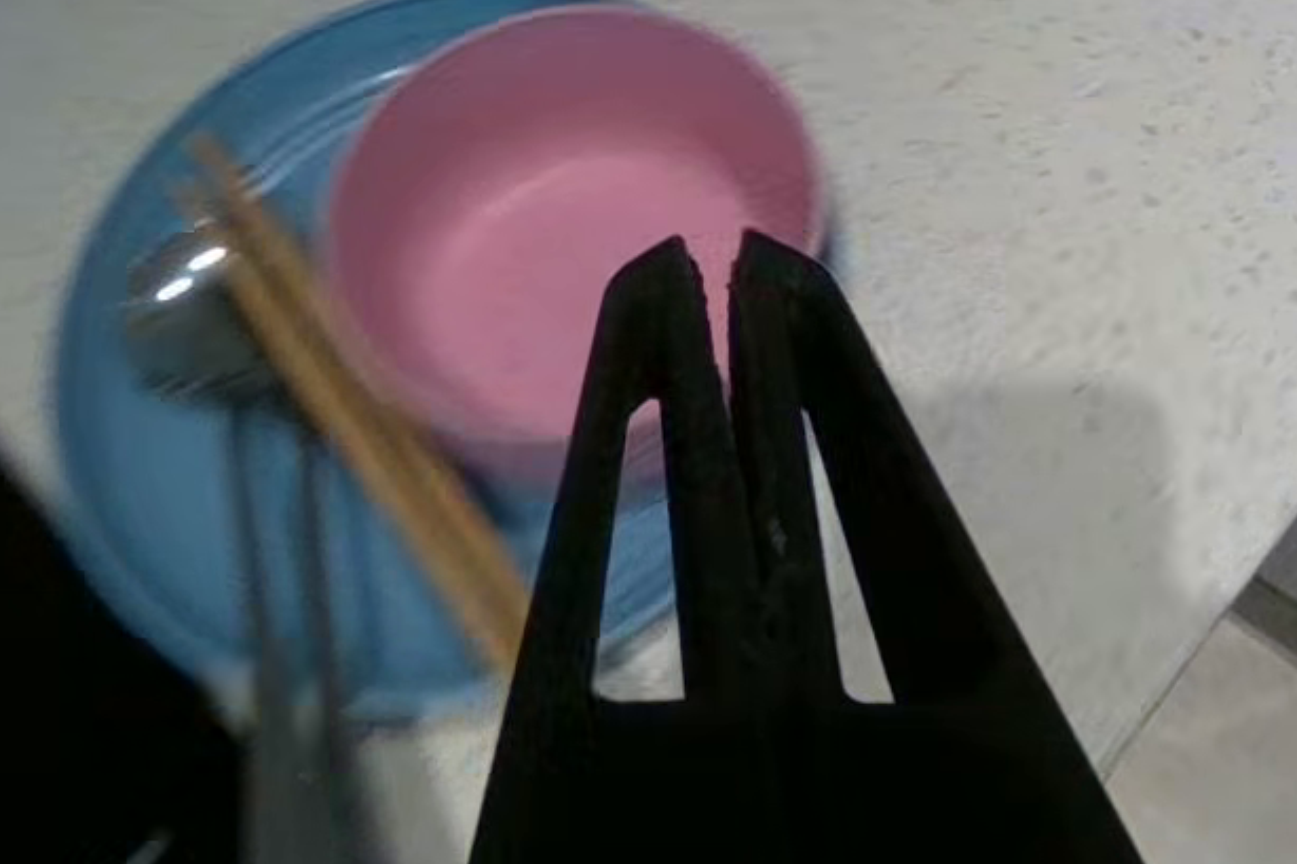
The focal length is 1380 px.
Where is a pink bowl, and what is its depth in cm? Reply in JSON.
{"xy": [569, 212], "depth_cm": 33.5}
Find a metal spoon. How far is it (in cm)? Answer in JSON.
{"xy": [186, 305], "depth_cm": 33.0}
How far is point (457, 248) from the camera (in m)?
0.334
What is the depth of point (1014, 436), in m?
0.311
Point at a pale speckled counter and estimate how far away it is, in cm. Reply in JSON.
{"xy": [1152, 85], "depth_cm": 34.4}
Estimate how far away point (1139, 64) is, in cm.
34.7
